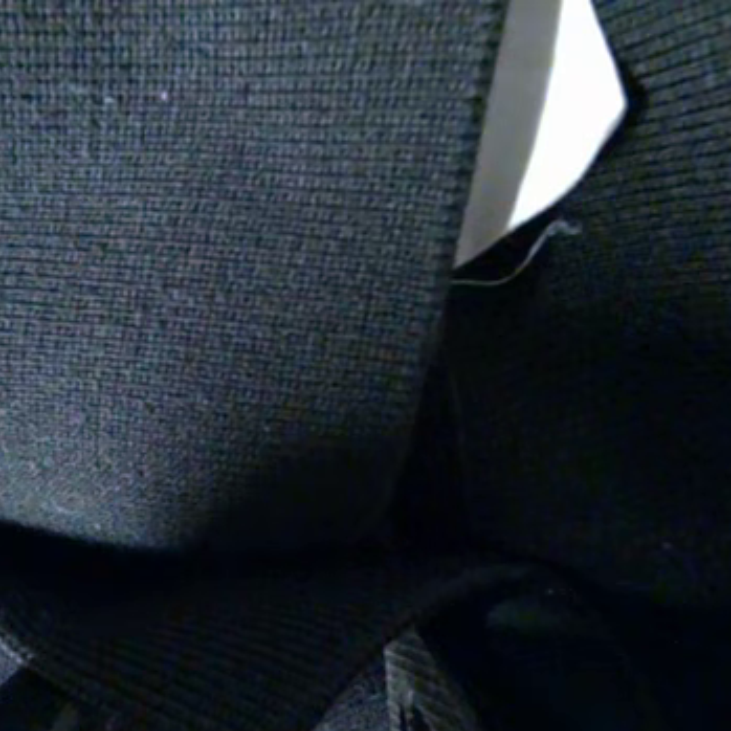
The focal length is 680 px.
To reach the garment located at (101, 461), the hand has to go left.
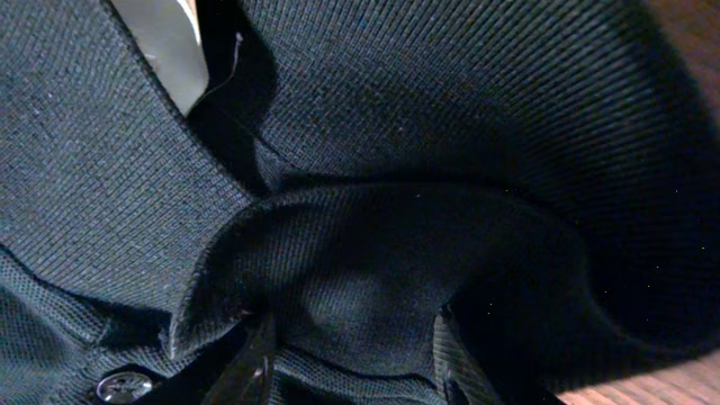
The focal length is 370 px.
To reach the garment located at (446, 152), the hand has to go right.
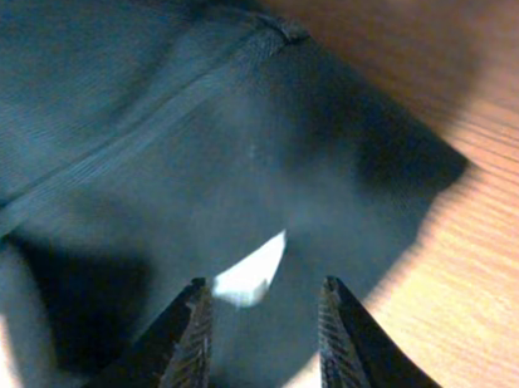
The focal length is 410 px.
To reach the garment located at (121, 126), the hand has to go left.
